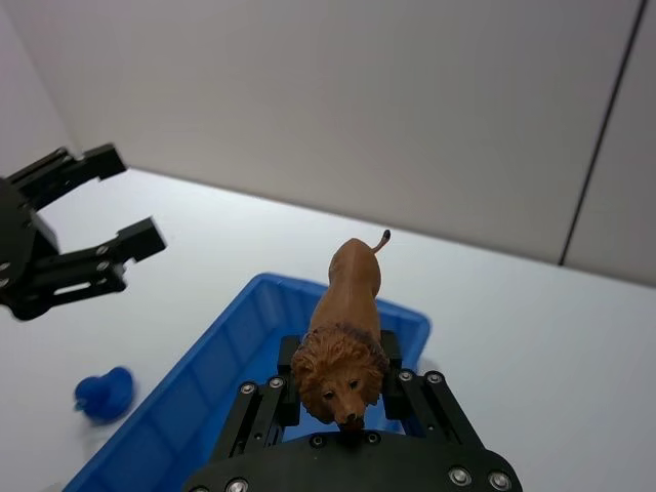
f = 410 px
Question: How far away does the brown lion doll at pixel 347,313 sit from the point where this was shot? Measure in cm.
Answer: about 15cm

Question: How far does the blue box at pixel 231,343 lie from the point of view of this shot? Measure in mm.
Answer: about 373mm

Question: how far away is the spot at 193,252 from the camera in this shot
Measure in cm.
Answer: about 57cm

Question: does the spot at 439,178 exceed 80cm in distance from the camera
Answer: no

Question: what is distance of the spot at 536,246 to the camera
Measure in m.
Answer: about 0.47m

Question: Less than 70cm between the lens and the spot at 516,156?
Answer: yes

